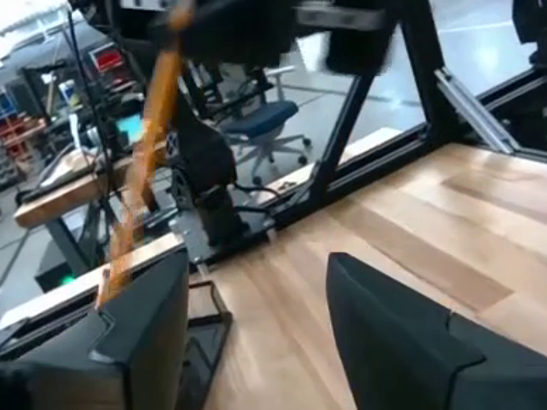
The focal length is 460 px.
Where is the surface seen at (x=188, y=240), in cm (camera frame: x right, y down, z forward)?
(-12.9, 5.3, 68.0)

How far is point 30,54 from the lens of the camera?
4650mm

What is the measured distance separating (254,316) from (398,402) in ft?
1.427

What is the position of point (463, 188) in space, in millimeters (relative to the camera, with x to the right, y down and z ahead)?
(230, -21, 583)

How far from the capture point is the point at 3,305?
2.965 metres

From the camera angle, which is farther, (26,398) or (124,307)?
(124,307)

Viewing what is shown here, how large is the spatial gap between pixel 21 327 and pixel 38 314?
0.093 feet

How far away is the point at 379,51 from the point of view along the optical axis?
0.272 metres

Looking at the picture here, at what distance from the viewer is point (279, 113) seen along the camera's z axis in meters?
3.040

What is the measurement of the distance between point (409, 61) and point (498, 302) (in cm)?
40.0

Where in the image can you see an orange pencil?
[152,130]

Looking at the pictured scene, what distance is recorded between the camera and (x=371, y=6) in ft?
0.859

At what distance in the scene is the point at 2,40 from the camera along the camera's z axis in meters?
4.501

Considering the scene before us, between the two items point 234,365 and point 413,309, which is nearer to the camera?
point 413,309

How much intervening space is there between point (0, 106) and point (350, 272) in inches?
221.03

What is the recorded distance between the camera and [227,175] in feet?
2.010

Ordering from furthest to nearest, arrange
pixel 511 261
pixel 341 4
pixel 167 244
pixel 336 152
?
pixel 167 244, pixel 336 152, pixel 511 261, pixel 341 4

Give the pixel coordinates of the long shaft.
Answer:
[124,223]

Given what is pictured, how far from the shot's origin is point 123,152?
1609 mm
